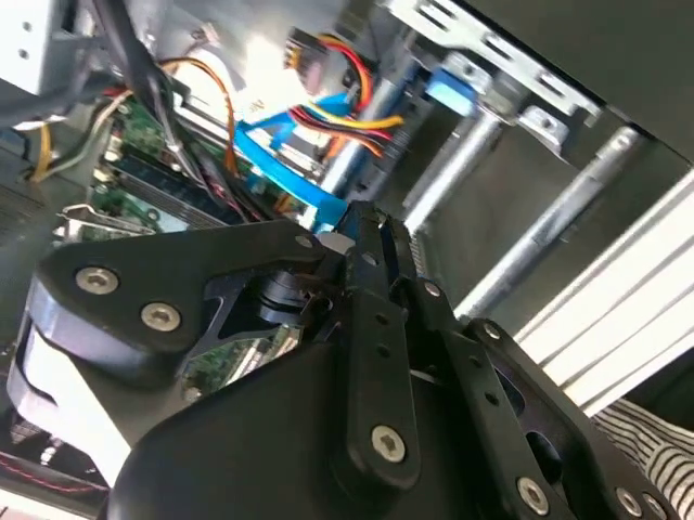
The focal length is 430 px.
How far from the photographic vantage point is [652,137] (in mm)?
143

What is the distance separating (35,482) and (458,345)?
1.146 feet

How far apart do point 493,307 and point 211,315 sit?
0.423 feet

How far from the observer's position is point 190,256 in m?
0.09

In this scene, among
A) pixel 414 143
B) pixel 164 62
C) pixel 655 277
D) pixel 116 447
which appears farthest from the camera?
pixel 655 277

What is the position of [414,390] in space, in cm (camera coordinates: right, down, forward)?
(1.4, 2.7, 8.7)

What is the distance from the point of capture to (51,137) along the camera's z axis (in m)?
0.31

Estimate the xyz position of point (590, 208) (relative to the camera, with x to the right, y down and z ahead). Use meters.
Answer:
(0.090, -0.018, 0.157)

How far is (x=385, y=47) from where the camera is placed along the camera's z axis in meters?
0.27

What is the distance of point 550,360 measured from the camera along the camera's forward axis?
426 millimetres

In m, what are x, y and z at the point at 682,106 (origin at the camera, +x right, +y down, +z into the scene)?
(0.109, -0.049, 0.137)

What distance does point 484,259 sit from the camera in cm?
24.1

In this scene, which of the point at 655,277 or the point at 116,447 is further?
the point at 655,277

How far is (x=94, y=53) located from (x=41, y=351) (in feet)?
0.81

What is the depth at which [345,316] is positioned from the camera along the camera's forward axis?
0.09 meters

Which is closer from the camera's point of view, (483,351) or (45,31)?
(483,351)

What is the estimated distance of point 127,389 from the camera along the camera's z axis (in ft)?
0.22

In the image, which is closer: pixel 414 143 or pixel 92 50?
pixel 414 143

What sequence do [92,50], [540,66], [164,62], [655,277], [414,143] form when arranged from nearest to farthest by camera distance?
[540,66] < [414,143] < [92,50] < [164,62] < [655,277]

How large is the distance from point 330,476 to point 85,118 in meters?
0.35

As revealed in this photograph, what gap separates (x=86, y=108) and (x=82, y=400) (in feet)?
1.05

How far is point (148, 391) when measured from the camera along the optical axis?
0.223 ft
